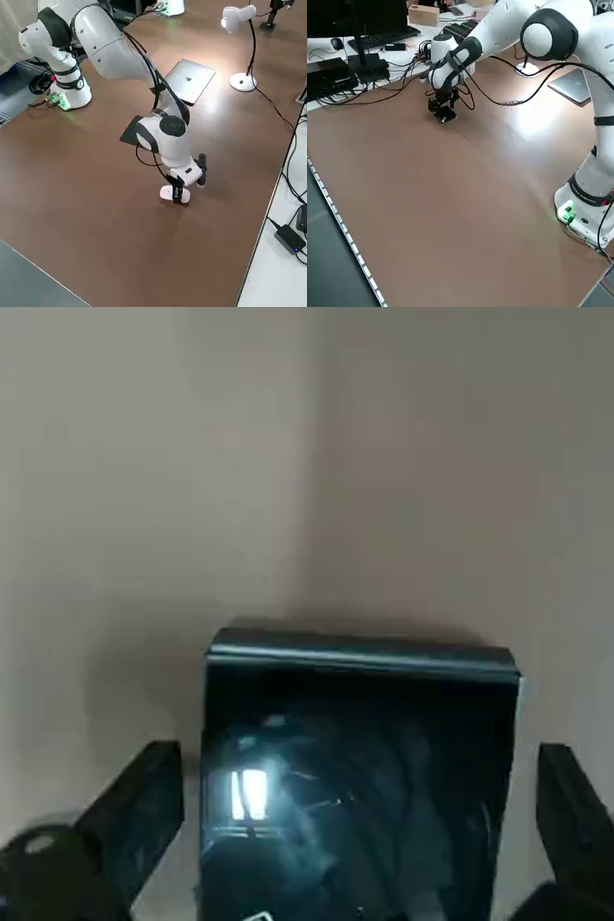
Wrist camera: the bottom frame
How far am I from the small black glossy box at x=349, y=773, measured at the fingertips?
1.0 in.
